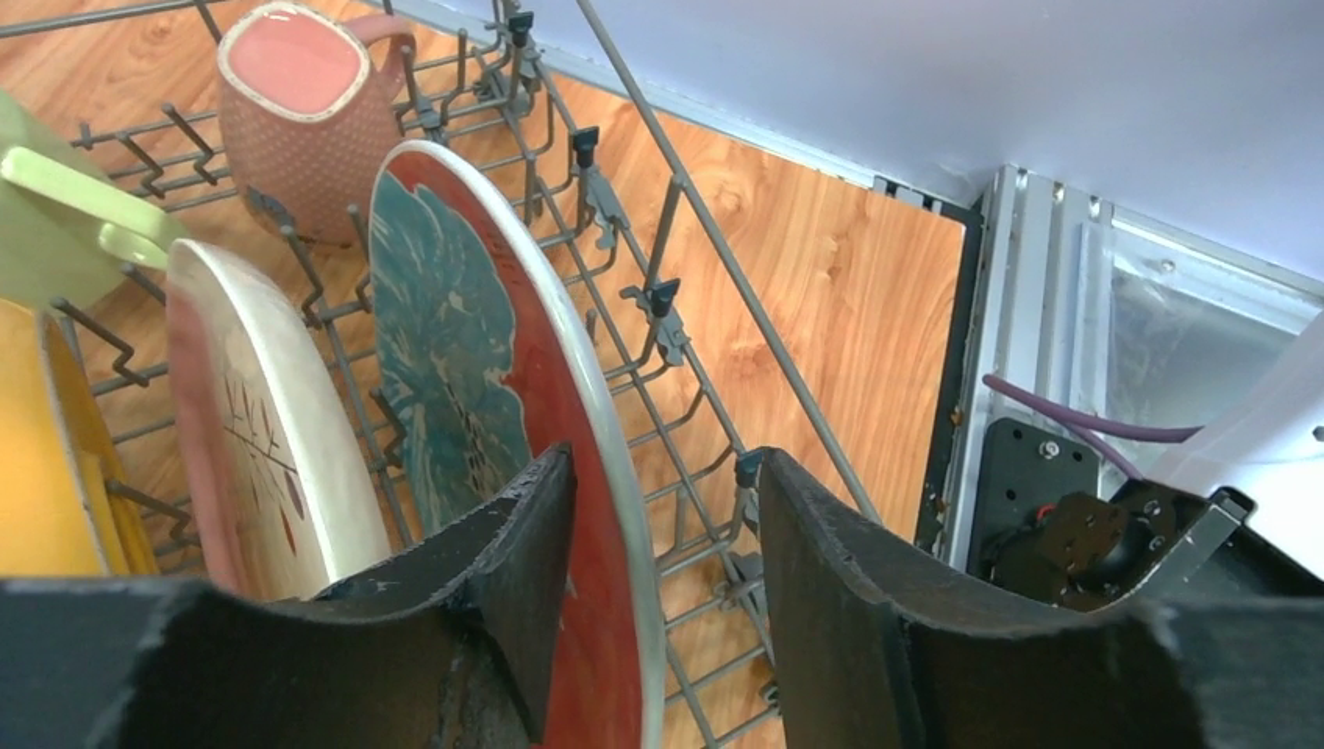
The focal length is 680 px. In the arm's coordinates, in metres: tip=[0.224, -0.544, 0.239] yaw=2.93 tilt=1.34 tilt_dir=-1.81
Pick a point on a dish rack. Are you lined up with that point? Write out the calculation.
Dish rack: pixel (503, 92)
Going straight down, the gripper lands at: (614, 598)
Gap right in the image ~ -0.084 m
Gap up in the image ~ 0.284 m
Image right, in the arm's axes = (cos(yaw), sin(yaw)) = (cos(2.93), sin(2.93)) = (-0.978, 0.210)
Image up, in the arm's axes = (-sin(yaw), cos(yaw)) = (-0.210, -0.978)
Move = gap right * image right + gap up * image up = -0.084 * (-0.978, 0.210) + 0.284 * (-0.210, -0.978) = (0.023, -0.295) m
Target = tip + move = (0.224, -0.544) + (0.023, -0.295) = (0.247, -0.839) m
Distance to move = sqrt(0.023**2 + (-0.295)**2) = 0.296 m
Lined up (within 0.02 m)? 0.296 >= 0.02, so no
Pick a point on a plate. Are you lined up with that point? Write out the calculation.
Plate: pixel (494, 389)
Going straight down, the gripper lands at: (614, 598)
Gap right in the image ~ -0.050 m
Gap up in the image ~ 0.044 m
Image right, in the arm's axes = (cos(yaw), sin(yaw)) = (cos(2.93), sin(2.93)) = (-0.978, 0.210)
Image up, in the arm's axes = (-sin(yaw), cos(yaw)) = (-0.210, -0.978)
Move = gap right * image right + gap up * image up = -0.050 * (-0.978, 0.210) + 0.044 * (-0.210, -0.978) = (0.040, -0.054) m
Target = tip + move = (0.224, -0.544) + (0.040, -0.054) = (0.264, -0.598) m
Distance to move = sqrt(0.040**2 + (-0.054)**2) = 0.067 m
Lined up (within 0.02 m)? 0.067 >= 0.02, so no
